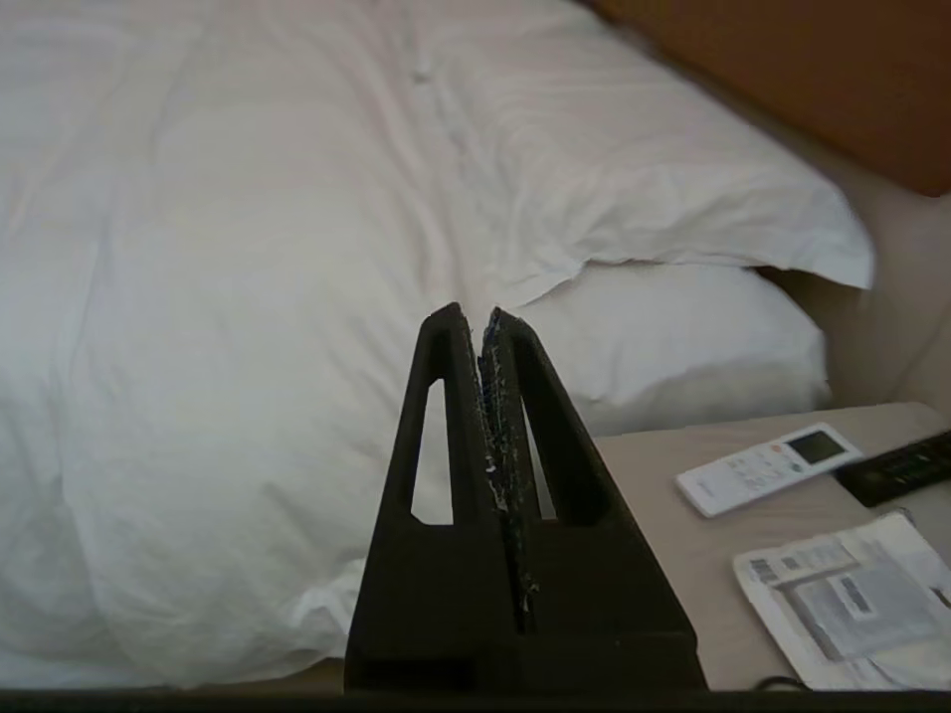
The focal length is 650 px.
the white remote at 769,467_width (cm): 4.9
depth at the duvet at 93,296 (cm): 61.2
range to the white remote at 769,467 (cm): 61.5
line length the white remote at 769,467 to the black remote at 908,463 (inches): 5.7
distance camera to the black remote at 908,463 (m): 0.626
